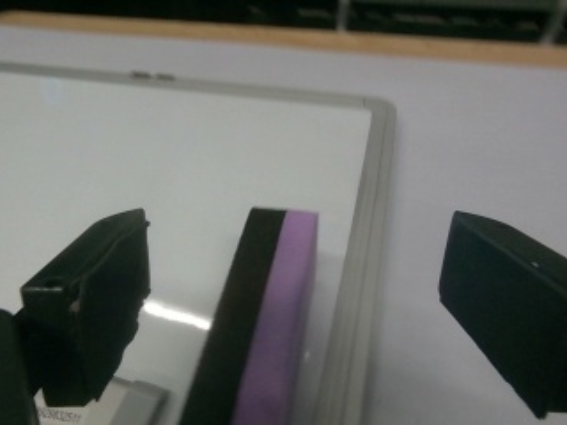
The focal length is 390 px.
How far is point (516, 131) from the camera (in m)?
0.28
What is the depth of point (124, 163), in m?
0.27
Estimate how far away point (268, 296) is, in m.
0.14
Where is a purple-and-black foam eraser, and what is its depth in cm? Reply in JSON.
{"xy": [247, 370], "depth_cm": 11.8}
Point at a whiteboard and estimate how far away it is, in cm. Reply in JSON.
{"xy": [29, 149], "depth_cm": 28.9}
